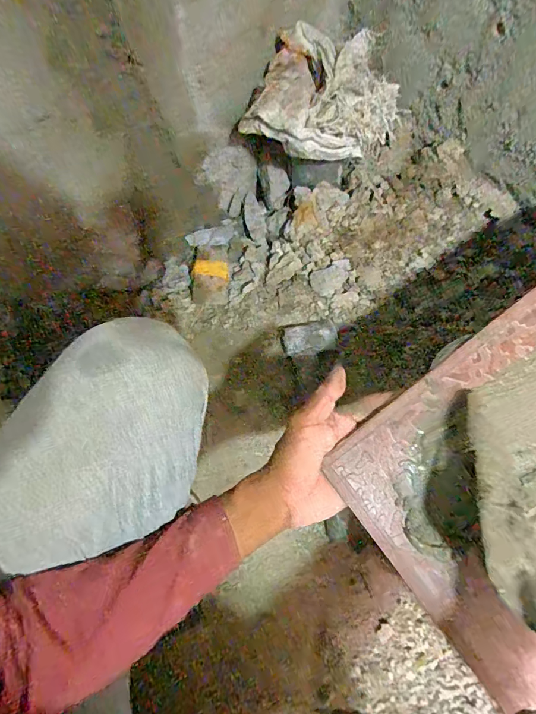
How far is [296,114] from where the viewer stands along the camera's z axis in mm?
544

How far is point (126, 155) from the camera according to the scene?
23.00 inches

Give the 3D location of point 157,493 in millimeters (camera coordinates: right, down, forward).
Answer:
(-84, 103, 301)

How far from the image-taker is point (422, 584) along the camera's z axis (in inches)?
13.99

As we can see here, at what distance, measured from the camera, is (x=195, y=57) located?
53.6 cm

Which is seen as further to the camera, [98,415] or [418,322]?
[418,322]

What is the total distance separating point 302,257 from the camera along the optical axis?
2.179ft

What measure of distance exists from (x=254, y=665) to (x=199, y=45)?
820 mm

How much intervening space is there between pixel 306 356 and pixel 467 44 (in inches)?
18.43

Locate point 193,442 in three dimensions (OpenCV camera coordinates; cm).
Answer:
(-5.8, 6.6, 30.7)

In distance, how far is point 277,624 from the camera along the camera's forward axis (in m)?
0.543

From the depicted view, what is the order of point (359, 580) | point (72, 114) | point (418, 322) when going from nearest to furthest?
point (72, 114), point (359, 580), point (418, 322)

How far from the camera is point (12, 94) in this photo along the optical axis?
43.2cm

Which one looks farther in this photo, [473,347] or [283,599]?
[283,599]

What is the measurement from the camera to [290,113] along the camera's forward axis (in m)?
0.545

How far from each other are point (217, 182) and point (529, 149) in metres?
0.509

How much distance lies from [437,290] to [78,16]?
0.555 meters

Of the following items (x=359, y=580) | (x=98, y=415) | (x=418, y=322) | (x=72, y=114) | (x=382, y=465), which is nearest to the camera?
(x=98, y=415)

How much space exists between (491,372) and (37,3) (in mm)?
540

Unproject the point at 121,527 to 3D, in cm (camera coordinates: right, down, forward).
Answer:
(-11.2, 13.0, 30.3)

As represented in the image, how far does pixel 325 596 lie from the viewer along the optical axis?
551 mm

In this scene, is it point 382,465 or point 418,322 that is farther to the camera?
point 418,322

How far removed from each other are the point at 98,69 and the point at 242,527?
52.4 centimetres
